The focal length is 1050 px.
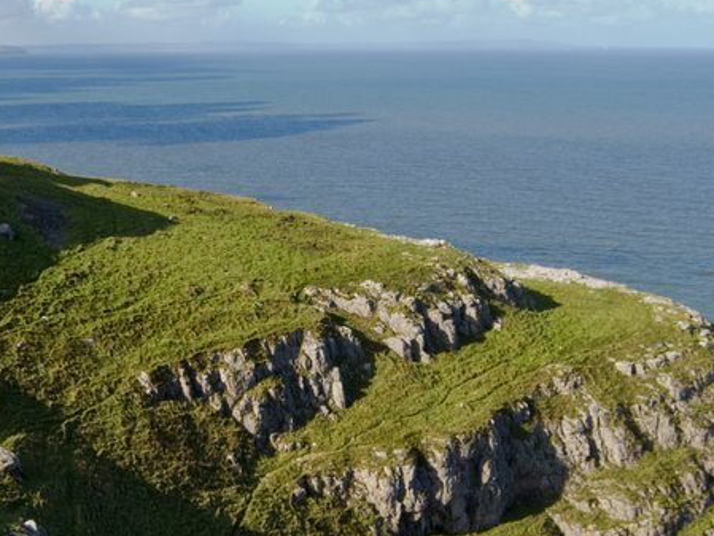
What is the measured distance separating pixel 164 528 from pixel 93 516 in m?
5.20

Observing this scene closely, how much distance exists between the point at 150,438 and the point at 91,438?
4.43 m

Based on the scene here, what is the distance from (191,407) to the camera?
78.7 metres

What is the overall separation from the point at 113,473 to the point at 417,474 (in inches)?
855

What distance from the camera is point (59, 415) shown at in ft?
241

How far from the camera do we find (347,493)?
249 ft

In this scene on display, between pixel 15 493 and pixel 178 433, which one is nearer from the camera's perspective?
pixel 15 493

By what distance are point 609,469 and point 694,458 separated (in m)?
6.07

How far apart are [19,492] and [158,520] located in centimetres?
1019

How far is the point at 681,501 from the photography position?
254ft

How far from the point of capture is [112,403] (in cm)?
7611

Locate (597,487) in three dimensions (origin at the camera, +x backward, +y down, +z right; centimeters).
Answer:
(-7938, 1646, 1776)

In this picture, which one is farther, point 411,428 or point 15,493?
point 411,428

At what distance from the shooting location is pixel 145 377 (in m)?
78.3

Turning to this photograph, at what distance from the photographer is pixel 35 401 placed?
7391 cm

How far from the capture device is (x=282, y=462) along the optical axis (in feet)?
257

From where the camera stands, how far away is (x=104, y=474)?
70830 mm

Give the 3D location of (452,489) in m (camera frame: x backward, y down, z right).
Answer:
(-76.09, 16.06, 6.81)

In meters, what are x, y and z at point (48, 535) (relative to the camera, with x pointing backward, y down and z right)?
(-62.68, 16.53, -19.05)

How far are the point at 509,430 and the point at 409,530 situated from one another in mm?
10864
